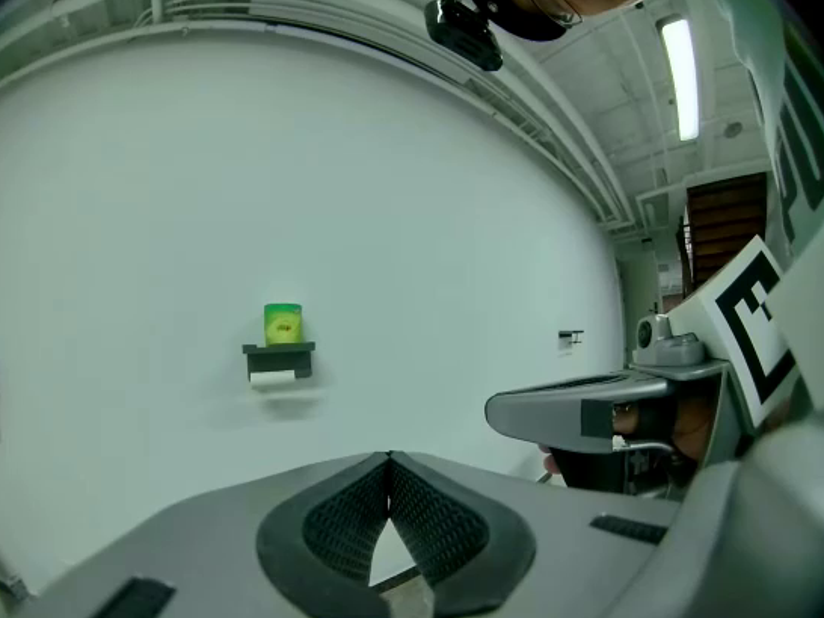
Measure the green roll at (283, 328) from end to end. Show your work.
Real size ≈ 9.2 cm
Opposite edges: (282, 303), (284, 343)
Size in pixels = √((284 − 282)² + (343 − 303)²) = 40 px
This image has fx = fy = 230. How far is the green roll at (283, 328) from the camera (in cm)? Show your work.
Depth = focal length × real size ÷ size in pixels = 230 × 9.2 ÷ 40 = 52.9 cm
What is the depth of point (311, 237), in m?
0.613
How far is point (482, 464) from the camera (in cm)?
92.8
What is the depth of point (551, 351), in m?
1.216
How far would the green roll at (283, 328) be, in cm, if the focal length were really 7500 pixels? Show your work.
Depth = focal length × real size ÷ size in pixels = 7500 × 9.2 ÷ 40 = 1725.0 cm
